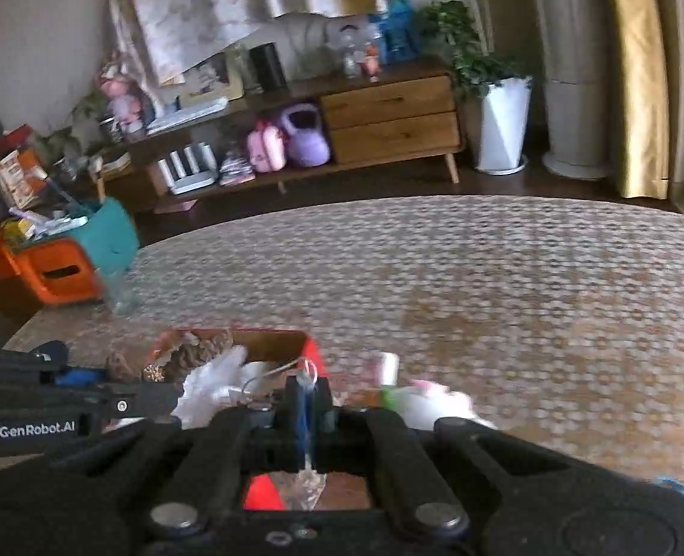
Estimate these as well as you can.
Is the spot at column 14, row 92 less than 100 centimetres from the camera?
No.
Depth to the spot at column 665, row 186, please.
Roughly 134 centimetres.
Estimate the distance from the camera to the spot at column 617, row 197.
Roughly 145 centimetres.
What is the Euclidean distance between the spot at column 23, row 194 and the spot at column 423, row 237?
Roughly 241 centimetres.
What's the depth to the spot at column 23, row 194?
Roughly 204 centimetres.
